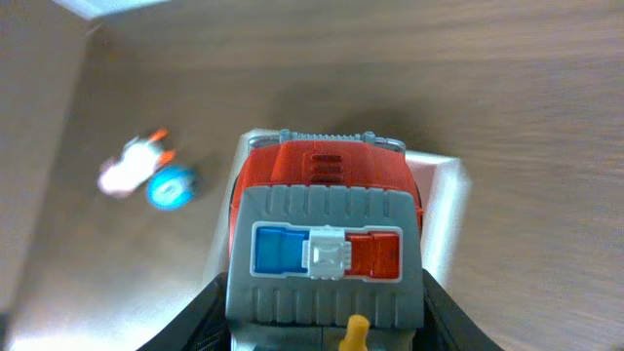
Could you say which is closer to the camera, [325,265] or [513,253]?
[325,265]

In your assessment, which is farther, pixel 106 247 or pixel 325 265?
pixel 106 247

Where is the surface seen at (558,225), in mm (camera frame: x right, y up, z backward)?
(200, -41, -251)

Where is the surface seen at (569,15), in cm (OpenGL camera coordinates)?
(22.8, 13.9, -27.4)

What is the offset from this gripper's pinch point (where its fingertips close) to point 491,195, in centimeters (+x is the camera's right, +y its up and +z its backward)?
(16.2, 1.6, -18.4)

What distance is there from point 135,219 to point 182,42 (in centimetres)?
33.1

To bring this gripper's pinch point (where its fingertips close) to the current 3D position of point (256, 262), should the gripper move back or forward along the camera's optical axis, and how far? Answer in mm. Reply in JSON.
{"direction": "back", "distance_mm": 30}

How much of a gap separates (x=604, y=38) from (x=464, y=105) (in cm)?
11.3

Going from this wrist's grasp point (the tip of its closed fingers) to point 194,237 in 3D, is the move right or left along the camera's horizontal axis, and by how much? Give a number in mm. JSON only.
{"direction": "left", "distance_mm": 169}

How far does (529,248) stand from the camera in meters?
0.258

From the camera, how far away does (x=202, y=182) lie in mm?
479

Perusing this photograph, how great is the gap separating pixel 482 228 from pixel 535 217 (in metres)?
0.041

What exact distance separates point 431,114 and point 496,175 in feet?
0.281

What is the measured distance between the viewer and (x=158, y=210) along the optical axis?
1.709 feet

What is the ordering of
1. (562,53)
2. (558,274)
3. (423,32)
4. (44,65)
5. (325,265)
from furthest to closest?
1. (44,65)
2. (423,32)
3. (562,53)
4. (558,274)
5. (325,265)

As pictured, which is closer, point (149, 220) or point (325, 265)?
point (325, 265)

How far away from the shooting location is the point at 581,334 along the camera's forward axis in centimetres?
23.3

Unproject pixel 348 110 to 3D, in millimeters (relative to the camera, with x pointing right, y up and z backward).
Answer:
(46, 75, -371)

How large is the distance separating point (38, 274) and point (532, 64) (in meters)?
0.964

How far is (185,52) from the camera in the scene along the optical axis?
567 mm

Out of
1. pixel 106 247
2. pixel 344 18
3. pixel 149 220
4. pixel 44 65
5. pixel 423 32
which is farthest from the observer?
pixel 44 65

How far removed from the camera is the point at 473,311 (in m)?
0.270

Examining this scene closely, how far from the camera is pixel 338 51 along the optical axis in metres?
0.394

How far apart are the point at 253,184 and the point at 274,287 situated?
0.94 inches

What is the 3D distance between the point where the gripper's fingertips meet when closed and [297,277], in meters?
0.034

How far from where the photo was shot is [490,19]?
307mm

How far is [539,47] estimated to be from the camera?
0.924 ft
